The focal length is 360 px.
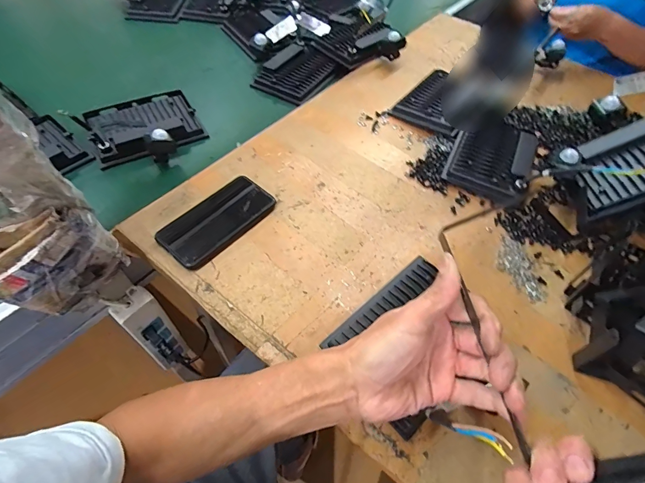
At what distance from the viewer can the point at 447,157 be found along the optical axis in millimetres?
606

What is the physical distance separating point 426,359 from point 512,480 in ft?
0.293

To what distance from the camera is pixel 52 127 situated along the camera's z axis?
626 mm

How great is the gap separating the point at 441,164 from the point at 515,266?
203 mm

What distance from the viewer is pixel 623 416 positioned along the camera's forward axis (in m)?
0.387

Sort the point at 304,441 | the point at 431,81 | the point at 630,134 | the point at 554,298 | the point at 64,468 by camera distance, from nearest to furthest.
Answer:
1. the point at 64,468
2. the point at 554,298
3. the point at 630,134
4. the point at 431,81
5. the point at 304,441

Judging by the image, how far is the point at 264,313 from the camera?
43.1 cm

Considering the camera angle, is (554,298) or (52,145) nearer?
(554,298)

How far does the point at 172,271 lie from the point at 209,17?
0.756m

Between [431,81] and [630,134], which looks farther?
[431,81]

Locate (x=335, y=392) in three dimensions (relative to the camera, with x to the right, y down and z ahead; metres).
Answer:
(0.010, 0.113, 0.270)

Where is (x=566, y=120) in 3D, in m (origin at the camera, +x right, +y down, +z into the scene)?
(0.473, -0.235, 0.701)

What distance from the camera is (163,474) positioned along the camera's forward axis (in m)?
0.309

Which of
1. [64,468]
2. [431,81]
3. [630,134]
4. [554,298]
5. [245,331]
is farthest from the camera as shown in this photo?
[431,81]

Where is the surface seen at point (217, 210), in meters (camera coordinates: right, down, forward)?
(-0.148, -0.044, 0.507)

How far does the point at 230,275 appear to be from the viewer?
0.460 metres

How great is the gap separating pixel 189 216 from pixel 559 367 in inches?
19.50

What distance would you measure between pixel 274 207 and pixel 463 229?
274 millimetres

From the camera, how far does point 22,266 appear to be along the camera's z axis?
357mm

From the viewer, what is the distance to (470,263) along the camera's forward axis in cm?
48.8

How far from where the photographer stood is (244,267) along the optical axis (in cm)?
46.7

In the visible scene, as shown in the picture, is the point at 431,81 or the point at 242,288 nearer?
the point at 242,288

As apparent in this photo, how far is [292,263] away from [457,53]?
693mm
